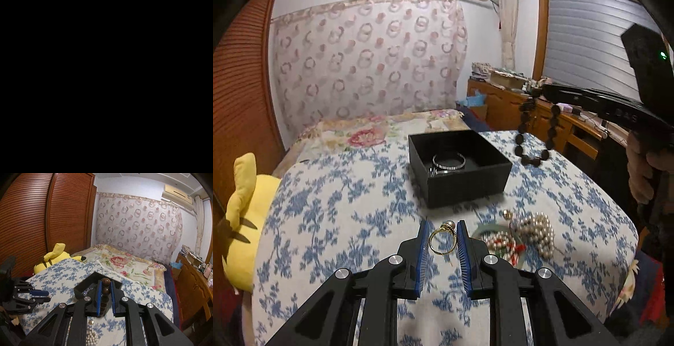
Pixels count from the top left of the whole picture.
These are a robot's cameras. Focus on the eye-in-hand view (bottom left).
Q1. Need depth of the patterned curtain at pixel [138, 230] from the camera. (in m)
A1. 1.782 m

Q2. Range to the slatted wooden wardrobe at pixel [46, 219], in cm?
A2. 61.0 cm

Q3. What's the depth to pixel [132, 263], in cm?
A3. 116.3 cm

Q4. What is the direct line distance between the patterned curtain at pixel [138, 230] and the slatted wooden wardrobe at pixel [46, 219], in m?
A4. 1.874 m

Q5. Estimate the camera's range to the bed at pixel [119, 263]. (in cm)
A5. 112.2 cm

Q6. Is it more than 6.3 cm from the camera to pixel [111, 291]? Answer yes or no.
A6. yes

